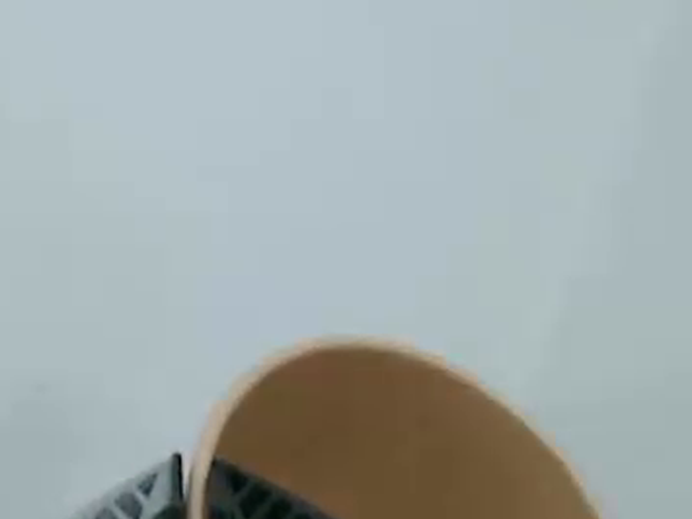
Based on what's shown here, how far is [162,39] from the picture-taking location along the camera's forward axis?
41.3cm

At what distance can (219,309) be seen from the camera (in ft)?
1.67

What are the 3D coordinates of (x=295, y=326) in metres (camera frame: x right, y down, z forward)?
(-0.032, 0.043, 0.560)

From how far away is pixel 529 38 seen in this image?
590 mm

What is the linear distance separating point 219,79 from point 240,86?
0.048ft

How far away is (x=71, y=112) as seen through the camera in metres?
0.40

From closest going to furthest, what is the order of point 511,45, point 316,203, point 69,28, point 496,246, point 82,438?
point 69,28 < point 82,438 < point 316,203 < point 511,45 < point 496,246

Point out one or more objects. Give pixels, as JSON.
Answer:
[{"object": "paper cup", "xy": [455, 516]}]

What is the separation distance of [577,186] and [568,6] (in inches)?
6.14

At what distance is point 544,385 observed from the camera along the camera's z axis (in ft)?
2.41

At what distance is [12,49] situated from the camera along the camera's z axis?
36.8cm

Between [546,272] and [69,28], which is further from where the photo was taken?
[546,272]

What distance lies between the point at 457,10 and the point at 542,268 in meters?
0.26

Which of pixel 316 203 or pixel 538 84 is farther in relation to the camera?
pixel 538 84

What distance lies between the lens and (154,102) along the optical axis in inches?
16.68

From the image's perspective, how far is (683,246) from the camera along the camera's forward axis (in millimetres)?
656

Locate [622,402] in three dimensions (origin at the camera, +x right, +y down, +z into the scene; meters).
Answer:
(0.210, 0.110, 0.692)

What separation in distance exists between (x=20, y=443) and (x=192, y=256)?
0.447ft
